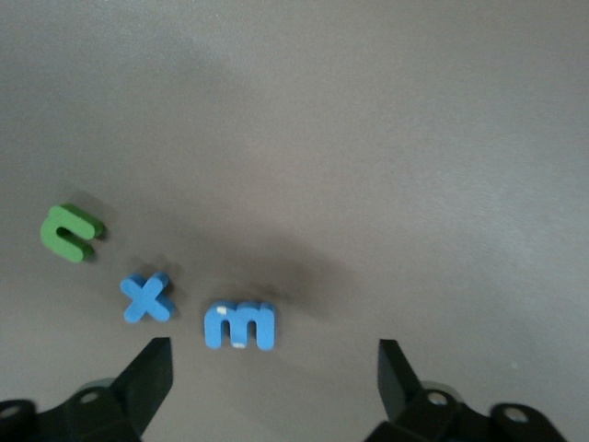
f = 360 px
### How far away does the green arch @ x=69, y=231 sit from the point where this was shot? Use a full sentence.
The range from the camera to the green arch @ x=69, y=231 is 18.2 cm.

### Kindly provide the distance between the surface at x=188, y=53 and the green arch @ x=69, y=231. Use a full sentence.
In the real scene, the surface at x=188, y=53 and the green arch @ x=69, y=231 are separated by 10.8 cm, point to point.

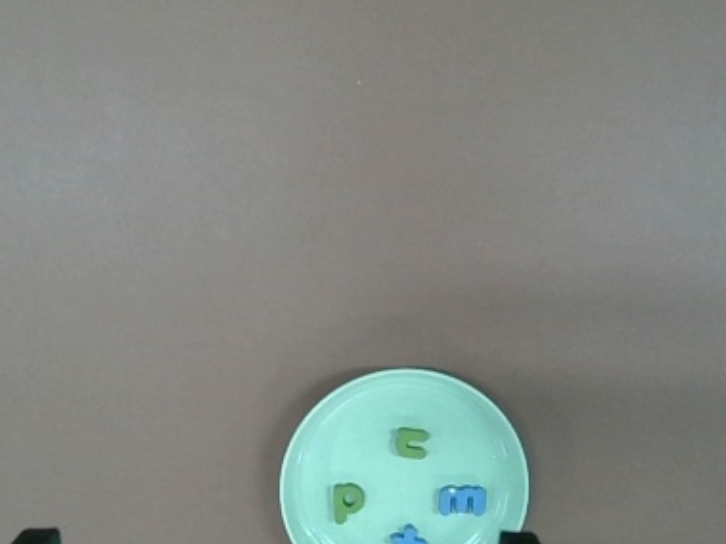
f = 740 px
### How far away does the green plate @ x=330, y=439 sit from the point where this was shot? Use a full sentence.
The range from the camera to the green plate @ x=330, y=439 is 60.3 cm.

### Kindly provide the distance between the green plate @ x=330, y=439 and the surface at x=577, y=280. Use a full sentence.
In the real scene, the green plate @ x=330, y=439 and the surface at x=577, y=280 are separated by 24.1 cm, point to point.

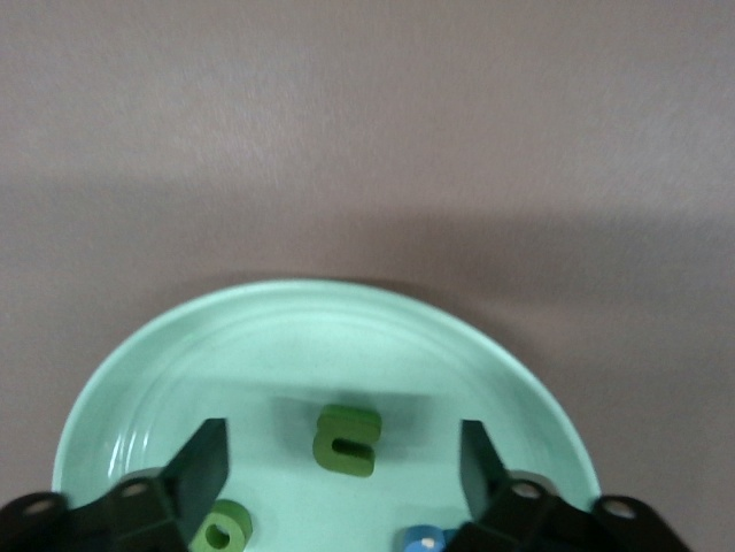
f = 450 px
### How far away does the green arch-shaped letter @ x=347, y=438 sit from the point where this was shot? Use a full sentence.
The range from the camera to the green arch-shaped letter @ x=347, y=438 is 16.4 cm.

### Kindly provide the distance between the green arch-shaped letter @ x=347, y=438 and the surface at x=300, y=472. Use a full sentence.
In the real scene, the green arch-shaped letter @ x=347, y=438 and the surface at x=300, y=472 are separated by 3.0 cm, point to point.

